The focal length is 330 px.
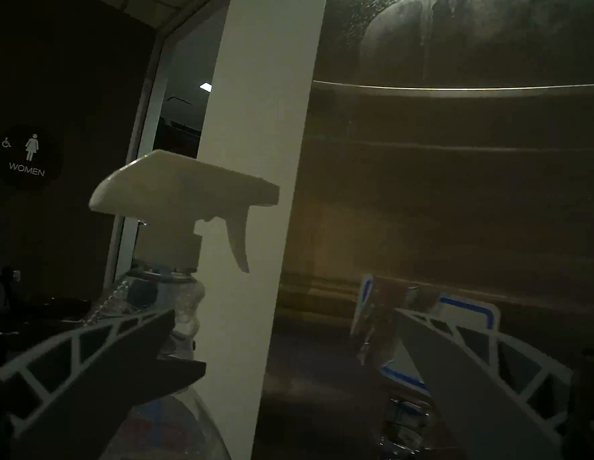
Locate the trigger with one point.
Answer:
(240,239)

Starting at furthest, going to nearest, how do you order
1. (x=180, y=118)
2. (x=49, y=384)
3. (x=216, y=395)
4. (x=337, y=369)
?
(x=180, y=118)
(x=216, y=395)
(x=337, y=369)
(x=49, y=384)

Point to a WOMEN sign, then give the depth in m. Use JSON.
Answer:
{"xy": [28, 155], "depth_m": 1.298}

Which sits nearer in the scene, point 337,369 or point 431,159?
point 431,159

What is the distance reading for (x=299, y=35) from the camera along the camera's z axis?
1.271 ft

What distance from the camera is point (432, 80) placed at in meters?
0.204

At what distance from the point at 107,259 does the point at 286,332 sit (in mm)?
1700

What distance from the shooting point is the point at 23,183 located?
1297mm

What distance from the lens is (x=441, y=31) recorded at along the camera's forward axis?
204 millimetres

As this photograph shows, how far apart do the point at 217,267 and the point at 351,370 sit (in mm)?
263

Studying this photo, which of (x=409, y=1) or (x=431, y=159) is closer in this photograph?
(x=431, y=159)

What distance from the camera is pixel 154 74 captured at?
1.735 metres

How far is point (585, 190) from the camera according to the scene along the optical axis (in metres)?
0.140

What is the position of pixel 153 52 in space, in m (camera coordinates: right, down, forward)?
(-0.809, -1.007, 1.711)

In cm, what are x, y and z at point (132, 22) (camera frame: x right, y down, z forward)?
(-88.9, -113.2, 159.0)

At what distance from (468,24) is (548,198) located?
12.3 centimetres

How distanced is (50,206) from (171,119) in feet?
9.366

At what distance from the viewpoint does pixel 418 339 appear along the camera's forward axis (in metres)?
0.097

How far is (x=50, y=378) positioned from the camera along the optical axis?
0.062m
